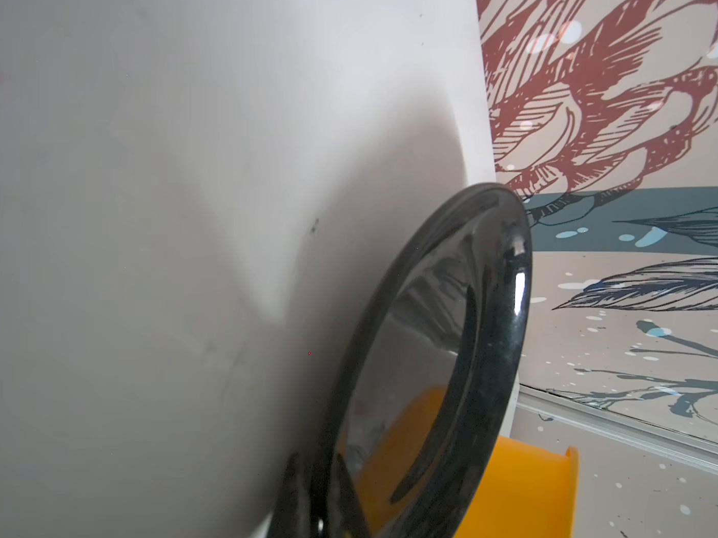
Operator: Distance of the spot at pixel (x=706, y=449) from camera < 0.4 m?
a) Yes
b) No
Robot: b
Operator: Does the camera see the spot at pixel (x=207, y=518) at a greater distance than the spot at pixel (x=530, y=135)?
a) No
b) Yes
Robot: a
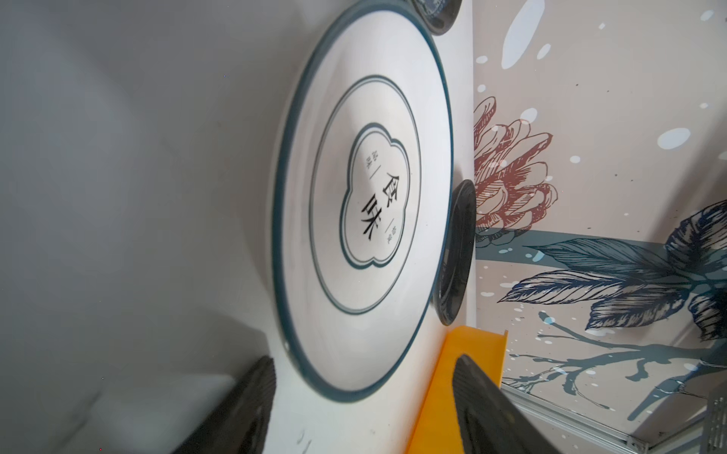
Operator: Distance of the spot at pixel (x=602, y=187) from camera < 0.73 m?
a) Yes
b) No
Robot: a
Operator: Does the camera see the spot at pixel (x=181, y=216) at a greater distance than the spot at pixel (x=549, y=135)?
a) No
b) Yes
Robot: a
